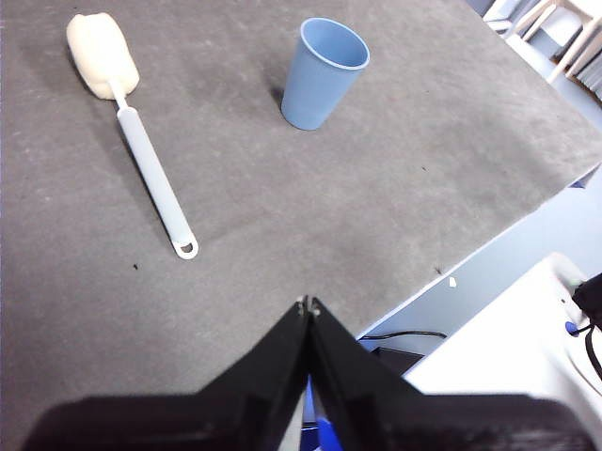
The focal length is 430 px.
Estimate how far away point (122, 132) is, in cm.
43.1
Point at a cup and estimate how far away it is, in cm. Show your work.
Position in the image: (326, 82)
Endpoints: (289, 67), (351, 83)
Span in the image = sqrt((351 - 289)^2 + (83 - 67)^2) = 64 px
Actual span ≈ 7.2 cm
Distance = focal length * actual span / span in the image = 430 * 7.2 / 64 = 48.4 cm
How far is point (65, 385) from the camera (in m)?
0.294
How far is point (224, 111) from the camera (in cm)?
50.1
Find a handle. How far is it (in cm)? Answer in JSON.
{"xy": [182, 239], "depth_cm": 38.0}
